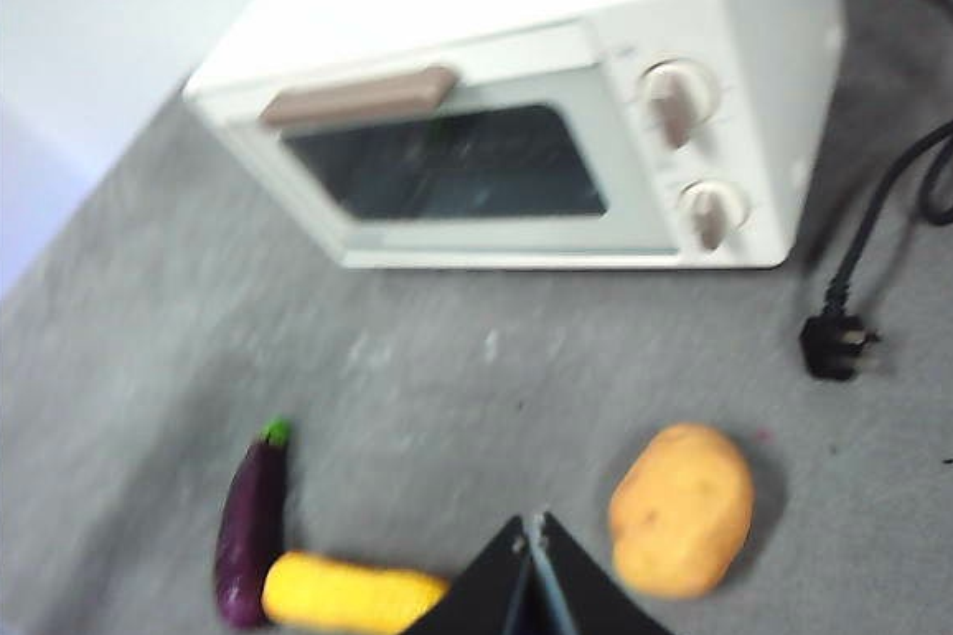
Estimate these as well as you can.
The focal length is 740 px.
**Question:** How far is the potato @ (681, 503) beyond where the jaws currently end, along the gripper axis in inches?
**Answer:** 7.6 inches forward.

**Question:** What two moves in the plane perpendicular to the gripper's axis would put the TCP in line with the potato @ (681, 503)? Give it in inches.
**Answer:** Move 2.8 inches right and 4.1 inches down.

